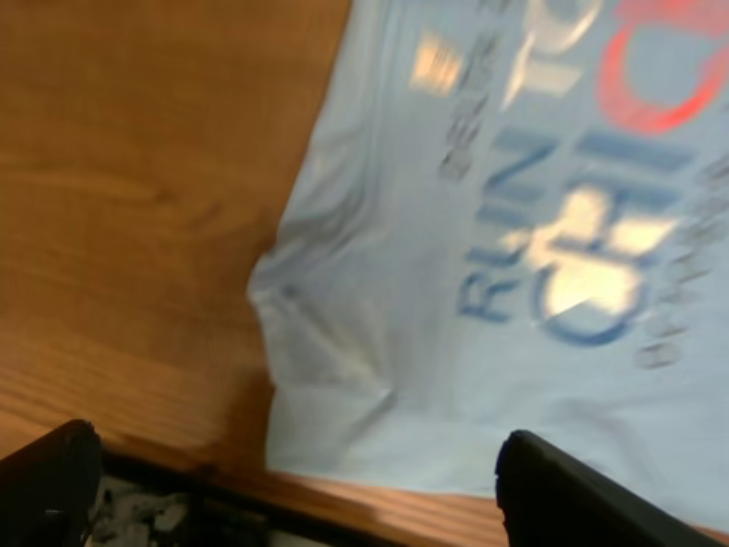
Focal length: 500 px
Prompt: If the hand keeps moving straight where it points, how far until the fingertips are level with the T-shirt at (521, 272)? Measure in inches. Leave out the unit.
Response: 7.7

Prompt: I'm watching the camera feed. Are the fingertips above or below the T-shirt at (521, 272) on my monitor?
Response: below

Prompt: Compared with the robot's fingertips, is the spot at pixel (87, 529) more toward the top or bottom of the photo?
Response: bottom

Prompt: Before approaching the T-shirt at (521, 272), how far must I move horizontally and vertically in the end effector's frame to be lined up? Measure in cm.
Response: right 13.2, then down 5.7

